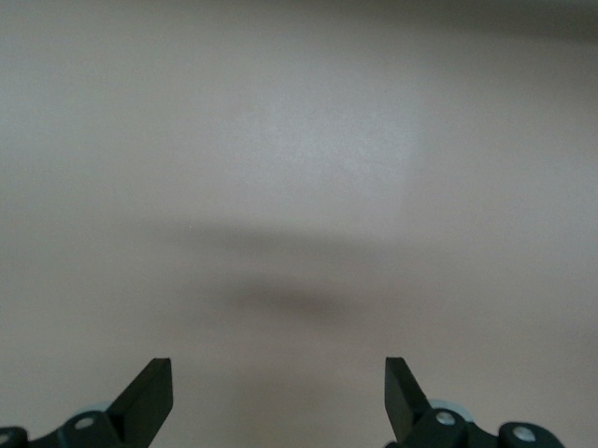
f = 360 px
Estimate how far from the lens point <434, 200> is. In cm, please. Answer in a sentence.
Point <434, 200> sits 47.9 centimetres from the camera.
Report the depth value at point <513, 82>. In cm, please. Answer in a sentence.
The photo places point <513, 82> at a depth of 46.0 centimetres.
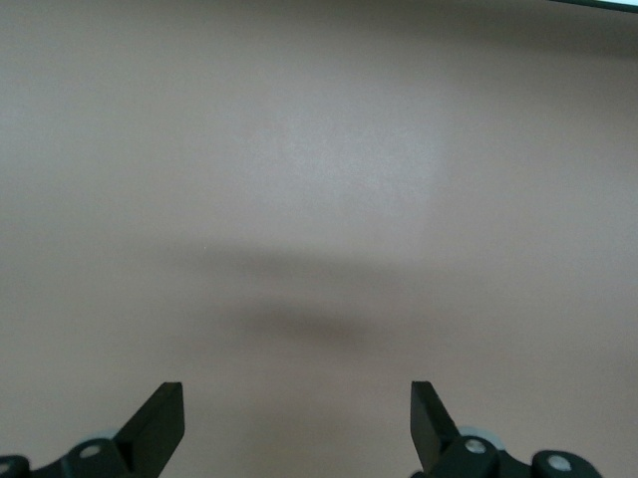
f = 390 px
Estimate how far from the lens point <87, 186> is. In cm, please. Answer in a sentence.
Point <87, 186> sits 48.5 centimetres from the camera.
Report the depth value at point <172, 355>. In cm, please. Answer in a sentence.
The photo places point <172, 355> at a depth of 50.8 centimetres.
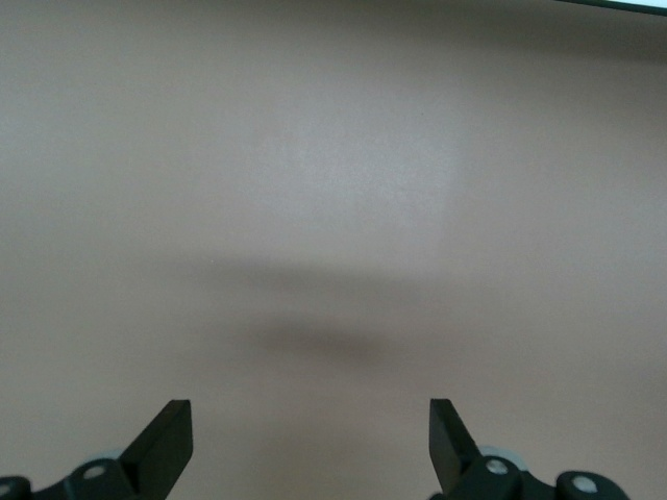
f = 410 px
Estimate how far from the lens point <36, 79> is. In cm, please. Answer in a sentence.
Point <36, 79> sits 47.3 centimetres from the camera.
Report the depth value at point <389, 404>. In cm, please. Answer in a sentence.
The photo places point <389, 404> at a depth of 51.5 centimetres.
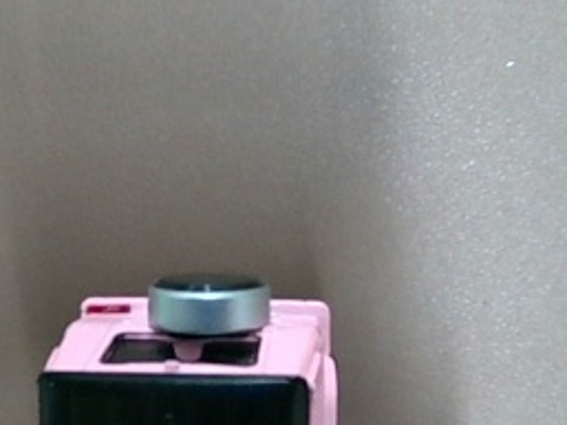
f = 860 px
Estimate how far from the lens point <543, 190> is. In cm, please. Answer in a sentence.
Point <543, 190> sits 17.8 centimetres from the camera.
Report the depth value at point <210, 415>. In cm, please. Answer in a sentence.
The photo places point <210, 415> at a depth of 13.5 centimetres.
